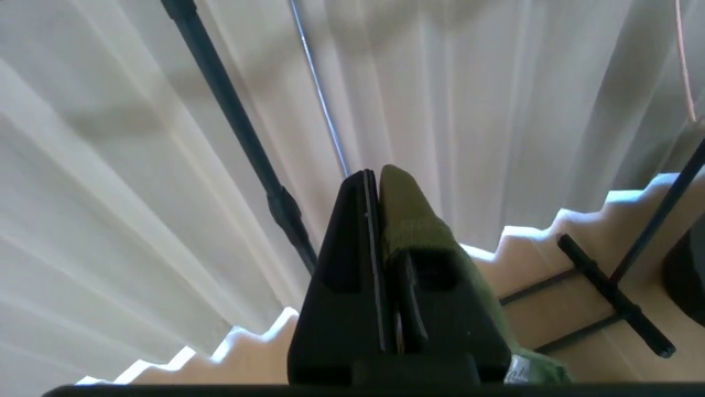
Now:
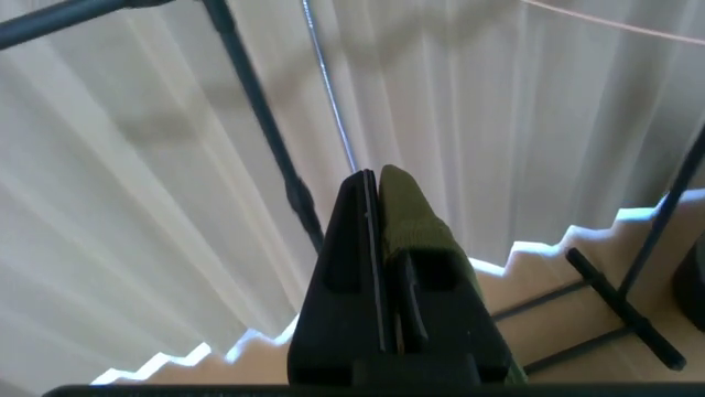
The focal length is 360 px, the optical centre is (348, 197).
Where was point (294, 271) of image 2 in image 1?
[282, 271]
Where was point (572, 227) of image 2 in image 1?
[562, 211]
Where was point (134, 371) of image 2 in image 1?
[113, 378]
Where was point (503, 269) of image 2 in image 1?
[494, 255]
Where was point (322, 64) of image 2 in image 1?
[306, 47]
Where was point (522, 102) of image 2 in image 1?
[522, 86]
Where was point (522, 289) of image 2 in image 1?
[514, 277]
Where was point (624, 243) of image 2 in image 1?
[614, 226]
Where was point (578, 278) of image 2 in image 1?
[570, 265]
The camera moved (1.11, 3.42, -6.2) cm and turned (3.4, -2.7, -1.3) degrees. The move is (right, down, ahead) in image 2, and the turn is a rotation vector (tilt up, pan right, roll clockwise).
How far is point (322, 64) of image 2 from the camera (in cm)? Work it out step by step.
Same point in image 1: (306, 47)
Lens distortion: small
With the camera's turn undone = (306, 47) rotated by (-3.4, 2.7, 1.3) degrees = (327, 71)
Disparity in y = 71 - 64 = 7 px, too small to triangulate
Depth: about 63.6 cm
